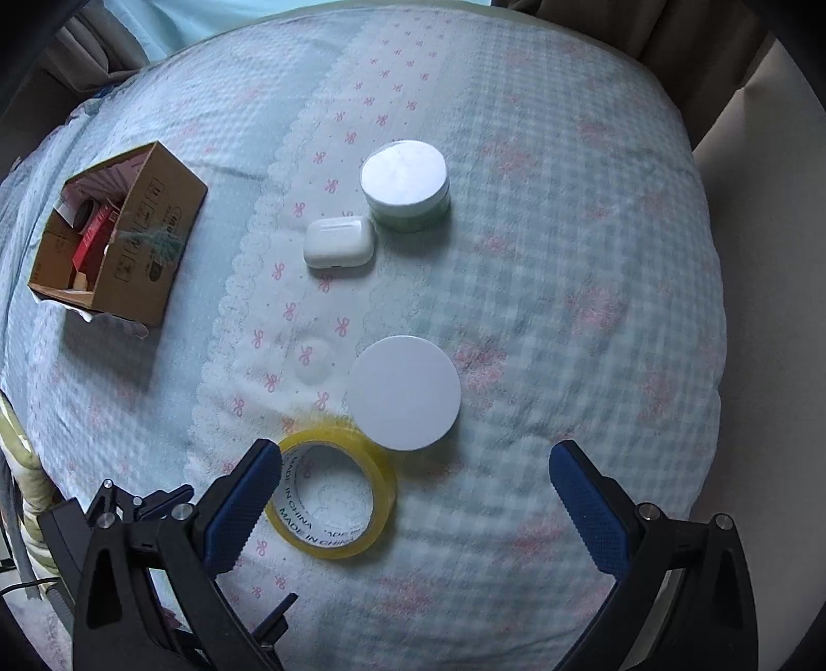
Moving the tape roll over to the cardboard box near (156,234) requires a horizontal shift in the frame to the left.
The white lid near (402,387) is placed, relative to the cardboard box near (156,234), to the right in this shot.
In image terms, the vertical direction the cardboard box near (156,234) must move to reach the white lid is down.
the on-screen vertical direction for getting the tape roll to the cardboard box near (156,234) is up
